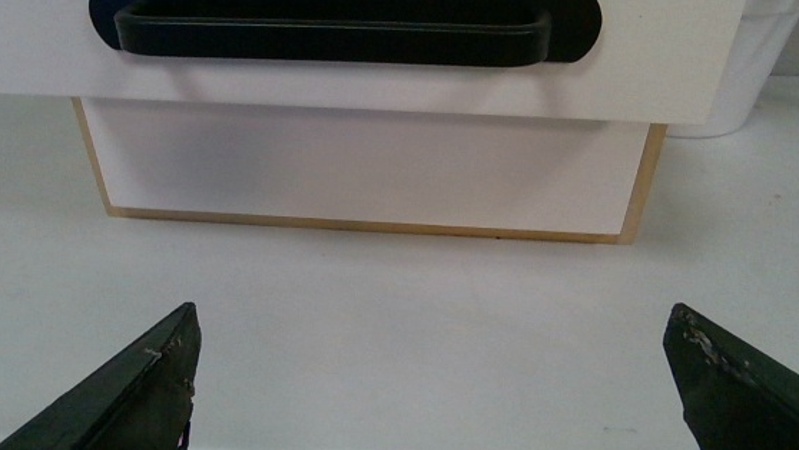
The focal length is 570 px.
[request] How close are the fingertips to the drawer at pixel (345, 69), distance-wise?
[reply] 16.7 centimetres
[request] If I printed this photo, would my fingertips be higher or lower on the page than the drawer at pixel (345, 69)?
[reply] lower
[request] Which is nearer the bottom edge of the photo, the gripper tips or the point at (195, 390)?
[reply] the point at (195, 390)
